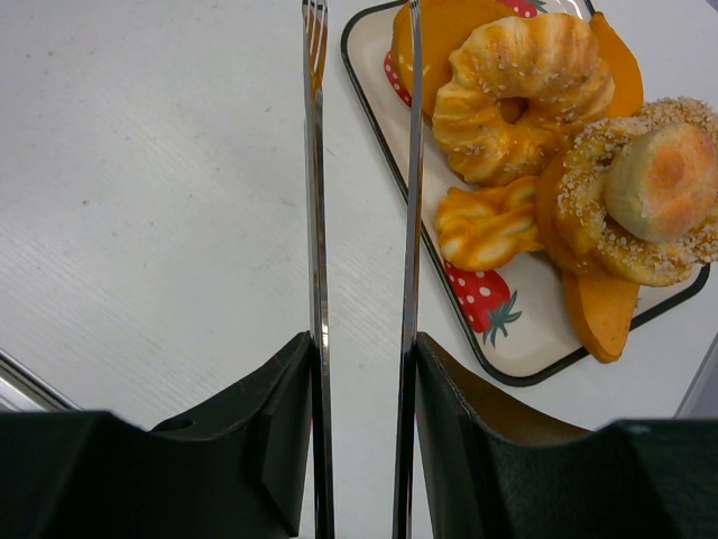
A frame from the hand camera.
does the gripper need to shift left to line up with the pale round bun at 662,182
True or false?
false
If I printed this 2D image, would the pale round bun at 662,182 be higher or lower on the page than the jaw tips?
higher
